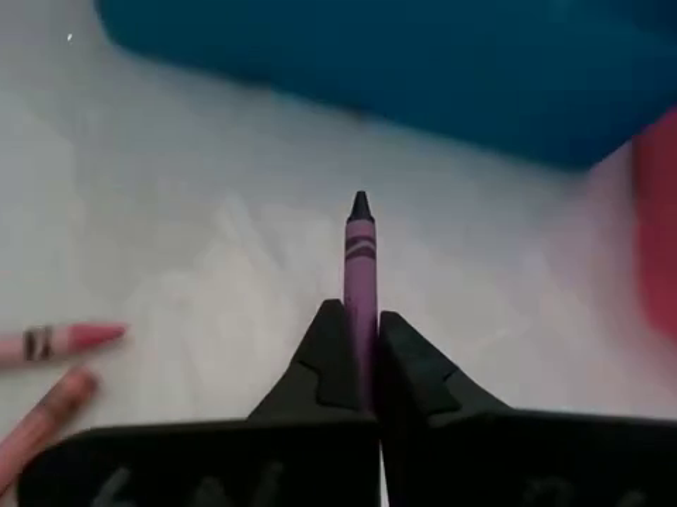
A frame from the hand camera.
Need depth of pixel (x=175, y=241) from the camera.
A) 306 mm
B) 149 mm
B
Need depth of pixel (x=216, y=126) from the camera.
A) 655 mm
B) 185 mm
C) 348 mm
B
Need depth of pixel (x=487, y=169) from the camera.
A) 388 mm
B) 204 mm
B
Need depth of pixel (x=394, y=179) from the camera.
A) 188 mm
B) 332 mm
A
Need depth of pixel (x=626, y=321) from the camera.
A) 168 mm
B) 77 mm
A
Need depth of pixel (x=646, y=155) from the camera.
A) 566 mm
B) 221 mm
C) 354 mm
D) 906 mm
B
